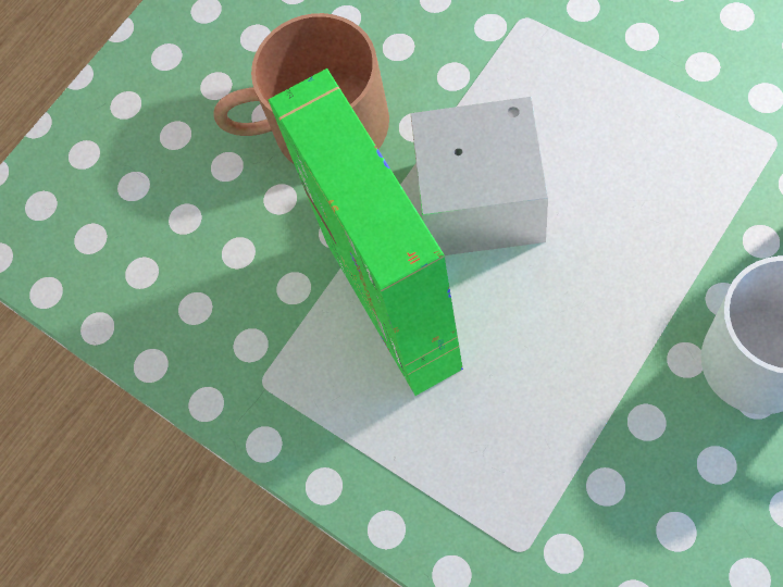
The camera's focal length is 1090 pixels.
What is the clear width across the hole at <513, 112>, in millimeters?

8

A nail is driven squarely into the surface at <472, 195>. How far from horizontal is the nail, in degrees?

90

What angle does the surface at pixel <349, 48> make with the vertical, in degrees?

0

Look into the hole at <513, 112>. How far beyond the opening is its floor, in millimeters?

4

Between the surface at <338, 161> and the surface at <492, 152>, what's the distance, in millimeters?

172

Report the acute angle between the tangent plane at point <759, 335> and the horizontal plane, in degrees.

0

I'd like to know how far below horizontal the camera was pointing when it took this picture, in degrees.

68

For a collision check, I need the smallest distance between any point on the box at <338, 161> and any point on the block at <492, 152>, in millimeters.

22

